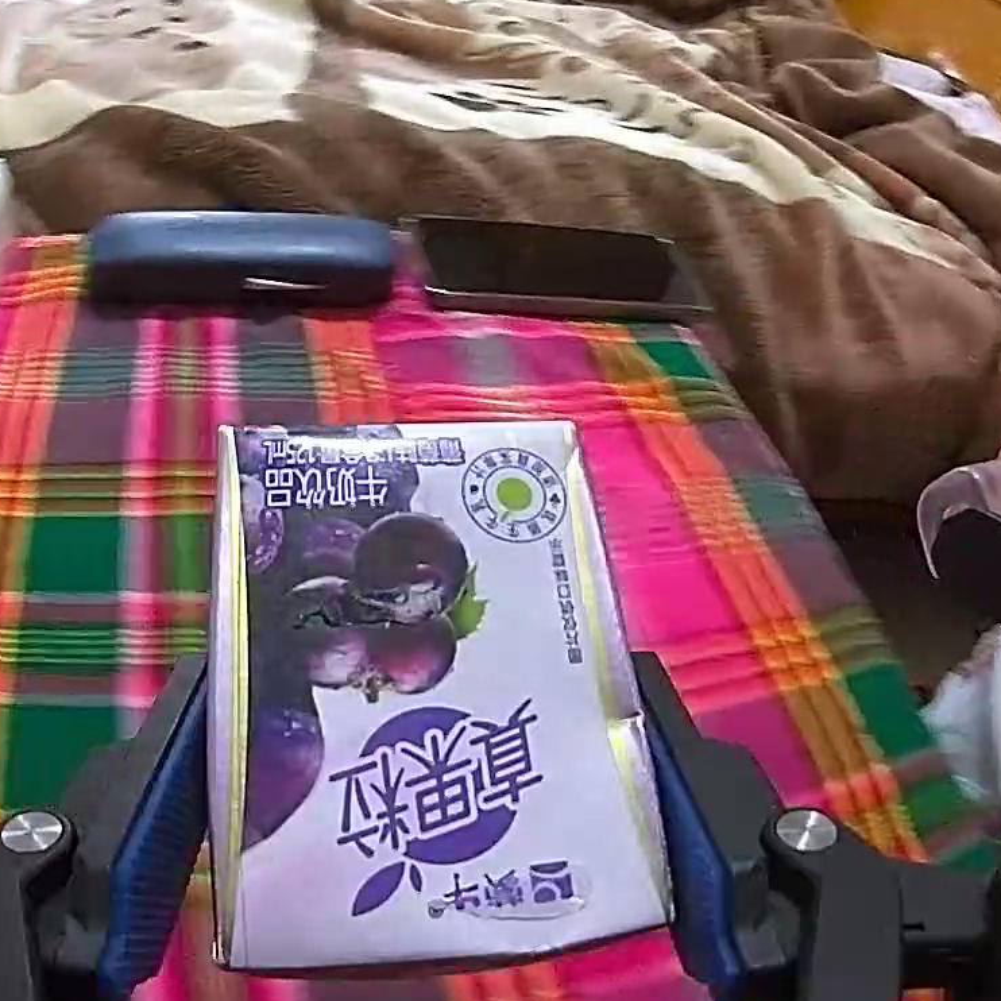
Question: Please check if the small purple carton's width goes beyond 10 cm. Answer yes or no.
Answer: no

Question: Estimate how far the brown blanket seen at [908, 290] lies from the small purple carton seen at [429, 753] in the physical scene.
Answer: 79.3 cm

